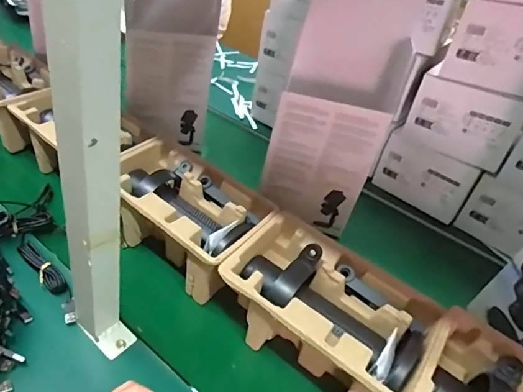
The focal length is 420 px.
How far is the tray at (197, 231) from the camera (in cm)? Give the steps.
Endpoints: (121, 156), (244, 242)
Real span ≈ 21.7 cm
Span in pixels = √((244 − 121)² + (242 − 156)²) = 150 px
Depth = focal length × real span ÷ span in pixels = 420 × 21.7 ÷ 150 = 60.8 cm
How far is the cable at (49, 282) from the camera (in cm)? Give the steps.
Endpoints: (22, 235), (76, 318)
Real span ≈ 12.8 cm
Span in pixels = √((76 − 22)² + (318 − 235)²) = 99 px
Depth = focal length × real span ÷ span in pixels = 420 × 12.8 ÷ 99 = 54.3 cm
